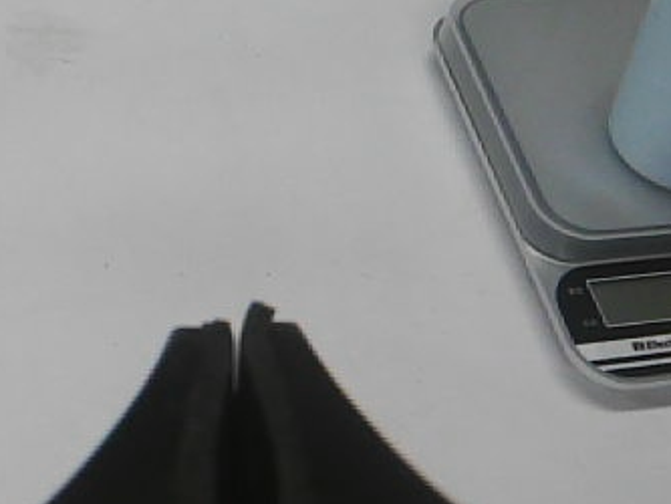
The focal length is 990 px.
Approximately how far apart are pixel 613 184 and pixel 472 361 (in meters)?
0.093

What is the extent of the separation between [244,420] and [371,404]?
0.271m

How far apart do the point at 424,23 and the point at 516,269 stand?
15.6 cm

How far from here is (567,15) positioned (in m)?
0.474

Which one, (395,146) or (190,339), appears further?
(395,146)

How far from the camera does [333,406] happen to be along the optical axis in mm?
100

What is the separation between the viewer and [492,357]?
0.400m

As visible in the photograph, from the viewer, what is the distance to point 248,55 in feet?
1.573

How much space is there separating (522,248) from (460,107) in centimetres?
8.2

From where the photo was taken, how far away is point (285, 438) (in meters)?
0.092

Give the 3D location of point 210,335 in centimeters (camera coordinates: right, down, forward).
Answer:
(-1.5, 1.0, 12.2)

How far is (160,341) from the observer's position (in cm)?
37.9

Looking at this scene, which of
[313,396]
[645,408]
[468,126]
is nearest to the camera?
[313,396]

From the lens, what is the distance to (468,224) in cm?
43.8

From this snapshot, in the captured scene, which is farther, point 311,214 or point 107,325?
point 311,214

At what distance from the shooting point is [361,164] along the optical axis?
449 millimetres

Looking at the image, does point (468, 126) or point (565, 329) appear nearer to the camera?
point (565, 329)

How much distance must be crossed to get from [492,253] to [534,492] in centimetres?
10.4

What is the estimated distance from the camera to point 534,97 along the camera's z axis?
437mm

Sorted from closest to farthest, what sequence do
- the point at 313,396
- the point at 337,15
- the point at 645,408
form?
the point at 313,396
the point at 645,408
the point at 337,15

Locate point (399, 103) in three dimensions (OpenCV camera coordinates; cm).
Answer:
(3.1, -7.1, 47.5)

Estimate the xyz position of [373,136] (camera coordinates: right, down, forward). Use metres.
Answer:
(0.018, -0.054, 0.460)

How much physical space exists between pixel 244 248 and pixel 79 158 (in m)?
0.086
